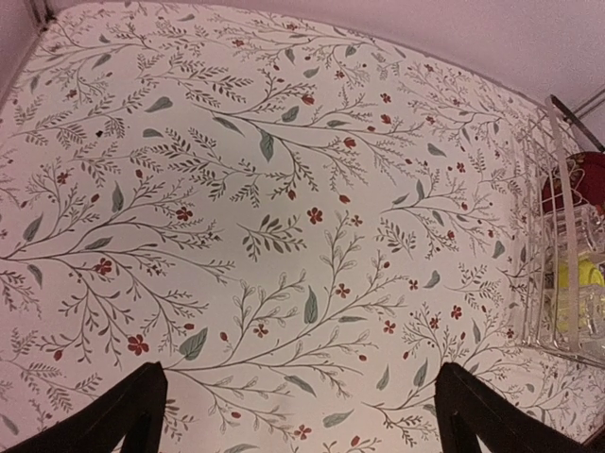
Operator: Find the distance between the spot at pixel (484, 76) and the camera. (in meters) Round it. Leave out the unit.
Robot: 0.53
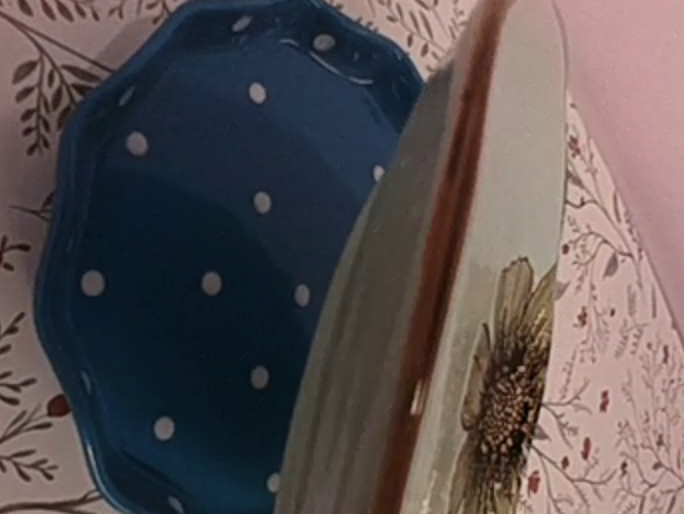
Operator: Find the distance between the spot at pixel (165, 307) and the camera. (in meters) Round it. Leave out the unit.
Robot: 0.19
